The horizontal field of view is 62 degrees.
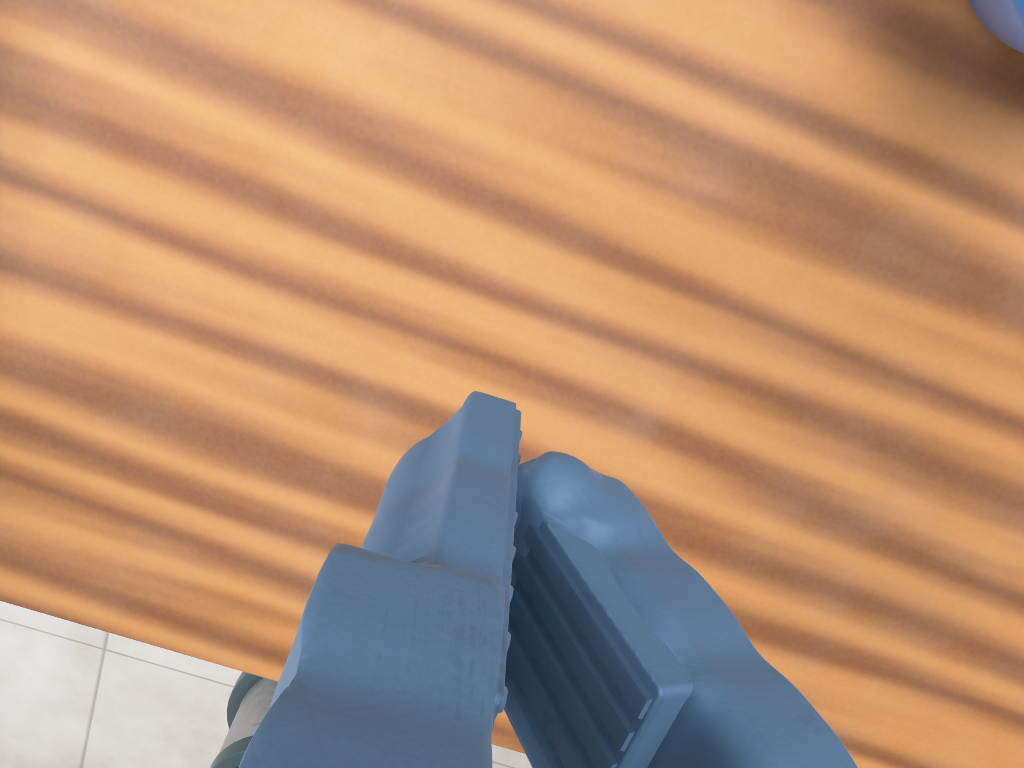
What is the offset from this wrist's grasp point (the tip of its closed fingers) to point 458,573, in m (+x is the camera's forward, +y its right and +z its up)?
(-0.056, -0.003, -0.003)

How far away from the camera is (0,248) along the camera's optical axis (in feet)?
0.981

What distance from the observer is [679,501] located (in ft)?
1.082

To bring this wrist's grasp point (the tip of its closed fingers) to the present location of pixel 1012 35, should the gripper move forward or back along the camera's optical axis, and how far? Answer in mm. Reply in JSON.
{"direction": "forward", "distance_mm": 87}

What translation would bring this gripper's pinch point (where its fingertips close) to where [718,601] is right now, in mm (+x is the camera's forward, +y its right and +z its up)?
(-39, 30, -11)

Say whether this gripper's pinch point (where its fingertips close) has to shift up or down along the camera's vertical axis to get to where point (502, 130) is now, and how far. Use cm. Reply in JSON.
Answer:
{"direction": "up", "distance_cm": 10.0}

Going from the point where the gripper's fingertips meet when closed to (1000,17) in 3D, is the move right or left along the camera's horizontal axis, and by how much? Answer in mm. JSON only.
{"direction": "right", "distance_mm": 138}

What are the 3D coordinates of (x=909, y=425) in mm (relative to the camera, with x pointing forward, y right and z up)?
(313, 147, -15)

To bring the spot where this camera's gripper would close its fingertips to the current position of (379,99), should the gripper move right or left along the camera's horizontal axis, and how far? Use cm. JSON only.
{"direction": "left", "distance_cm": 4.0}

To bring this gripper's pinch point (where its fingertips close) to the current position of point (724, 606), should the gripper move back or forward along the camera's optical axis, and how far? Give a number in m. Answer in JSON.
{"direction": "back", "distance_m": 0.039}

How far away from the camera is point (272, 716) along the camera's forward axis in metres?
0.069

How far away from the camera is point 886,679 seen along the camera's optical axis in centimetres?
36.1

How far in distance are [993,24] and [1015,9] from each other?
3.1 centimetres

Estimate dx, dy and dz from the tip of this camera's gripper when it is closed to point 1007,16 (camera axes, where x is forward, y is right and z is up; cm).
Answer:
(7.9, 13.7, 11.7)

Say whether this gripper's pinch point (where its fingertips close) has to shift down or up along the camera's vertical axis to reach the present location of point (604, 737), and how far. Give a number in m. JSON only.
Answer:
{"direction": "down", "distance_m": 0.025}

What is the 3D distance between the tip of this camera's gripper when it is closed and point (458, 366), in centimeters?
16.4

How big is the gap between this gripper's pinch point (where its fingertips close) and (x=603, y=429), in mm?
173

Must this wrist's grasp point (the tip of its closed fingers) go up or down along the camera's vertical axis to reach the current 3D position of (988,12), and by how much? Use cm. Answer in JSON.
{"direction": "up", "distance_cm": 12.4}
